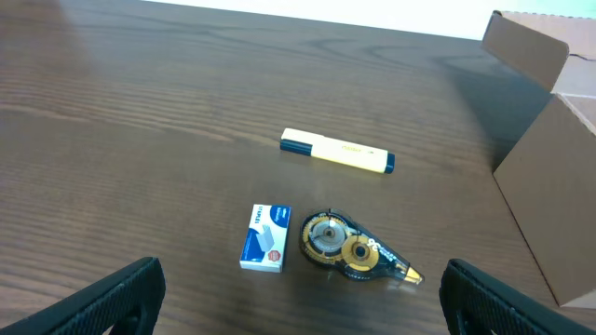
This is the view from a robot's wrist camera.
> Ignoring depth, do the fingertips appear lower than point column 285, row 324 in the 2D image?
No.
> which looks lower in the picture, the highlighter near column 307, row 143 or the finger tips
The finger tips.
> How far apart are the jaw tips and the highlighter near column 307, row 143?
Approximately 8.7 inches.
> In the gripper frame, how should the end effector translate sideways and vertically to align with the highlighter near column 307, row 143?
Right 0.3 inches, then down 1.6 inches.
